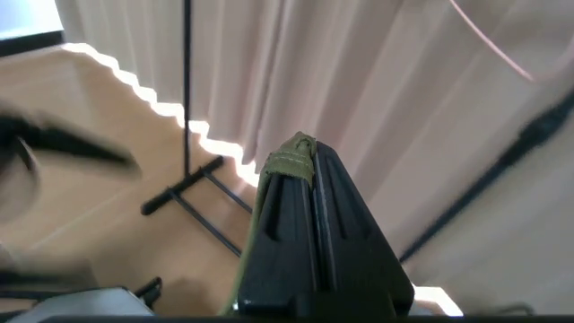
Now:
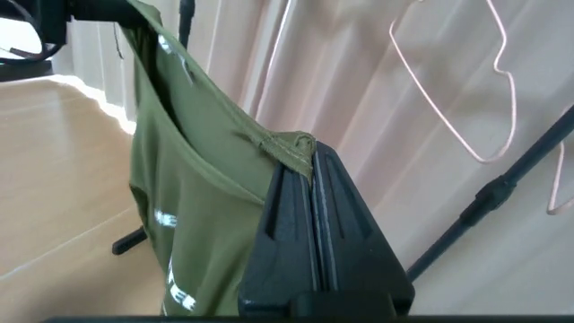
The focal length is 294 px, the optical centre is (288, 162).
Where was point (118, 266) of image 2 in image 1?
[148, 226]
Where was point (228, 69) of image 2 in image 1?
[239, 20]
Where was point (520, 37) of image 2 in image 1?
out of view
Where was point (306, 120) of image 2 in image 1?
[324, 73]
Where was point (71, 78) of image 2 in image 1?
[83, 46]
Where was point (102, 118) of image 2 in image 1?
[117, 86]
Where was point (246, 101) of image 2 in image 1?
[260, 54]
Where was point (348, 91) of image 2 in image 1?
[370, 32]
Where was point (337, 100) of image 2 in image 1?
[358, 44]
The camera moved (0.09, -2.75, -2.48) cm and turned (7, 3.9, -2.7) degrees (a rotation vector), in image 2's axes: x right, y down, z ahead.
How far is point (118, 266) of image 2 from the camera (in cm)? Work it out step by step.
Match in image 1: (148, 226)
Lens distortion: small
Corrected for the turn = (148, 226) rotated by (-7, -3.9, 2.7) degrees = (113, 260)
Shift in y = 260 - 266 = -6 px, too small to triangulate
Depth ≈ 92.4 cm
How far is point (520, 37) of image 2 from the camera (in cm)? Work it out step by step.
Match in image 1: out of view, so can't triangulate
Depth ≈ 54.7 cm
